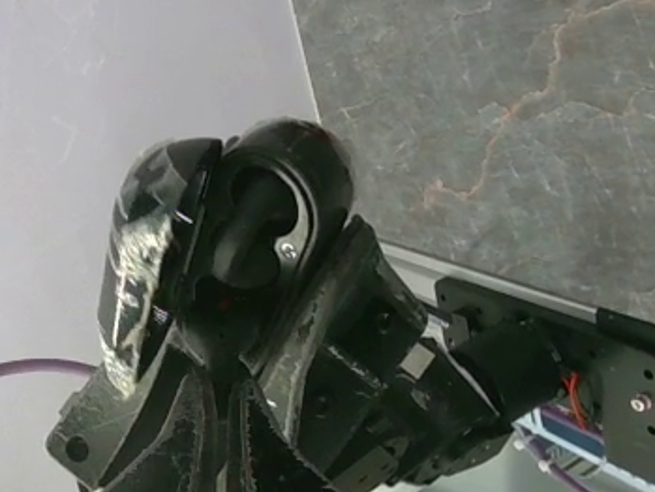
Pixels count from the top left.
How far is point x=391, y=350 from me, looking through this camera?
Answer: About 21.7 cm.
Work out how far point x=618, y=314 is from the camera's viewpoint.
Answer: It's roughly 46.7 cm from the lens.
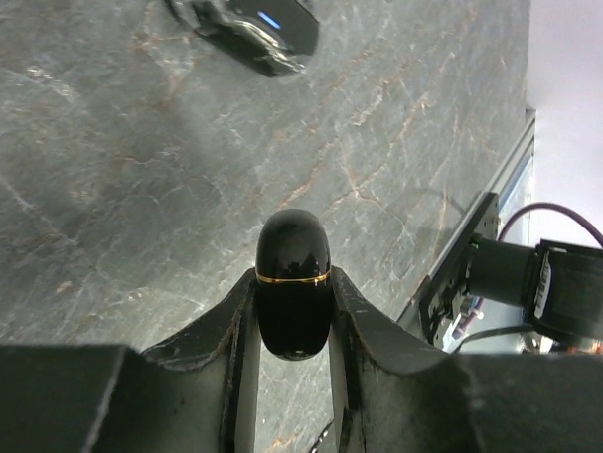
How far is point x=306, y=31 from me, looking through this camera?
Answer: About 15.2 cm.
Work out how far point x=61, y=283 is from the camera's viewpoint.
Answer: It's roughly 12.2 cm from the lens.
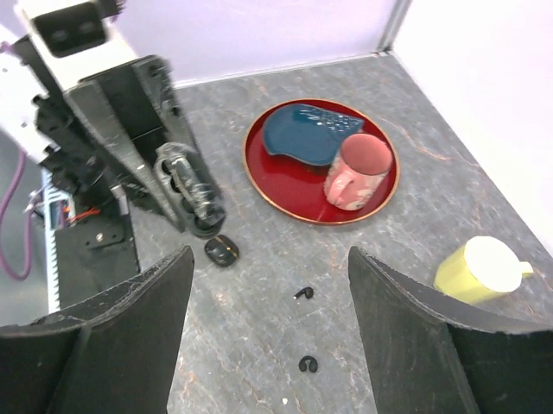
How far is point x=197, y=294 from me, looking through this camera?
Answer: About 51.9 cm.
Work out how far point x=222, y=39 is from the camera's viewpoint.
Answer: It's roughly 75.8 cm from the lens.
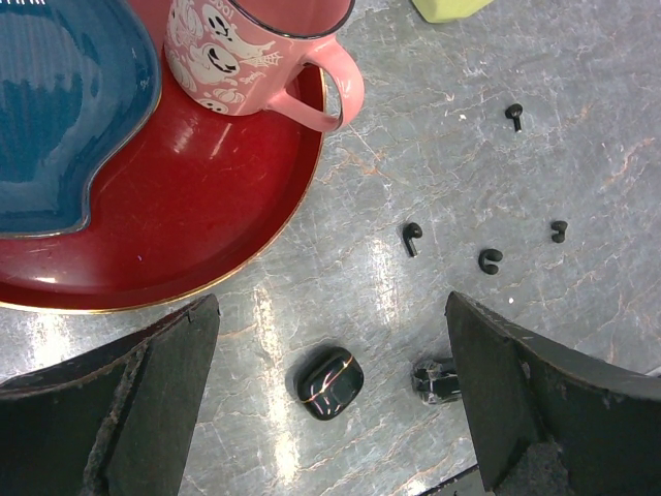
How far is point x=302, y=417 from me, looking through this camera?
Answer: About 31.5 cm.
Work out how far point x=639, y=63 is from the camera's viewpoint.
Answer: It's roughly 61.5 cm from the lens.
